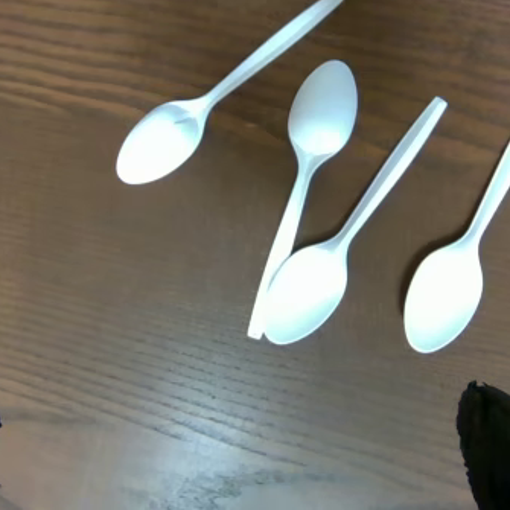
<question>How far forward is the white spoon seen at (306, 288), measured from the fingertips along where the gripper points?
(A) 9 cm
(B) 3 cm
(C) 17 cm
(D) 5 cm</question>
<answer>C</answer>
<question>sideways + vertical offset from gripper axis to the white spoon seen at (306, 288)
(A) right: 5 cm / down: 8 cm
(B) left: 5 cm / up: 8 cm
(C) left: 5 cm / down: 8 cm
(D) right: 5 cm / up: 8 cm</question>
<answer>A</answer>
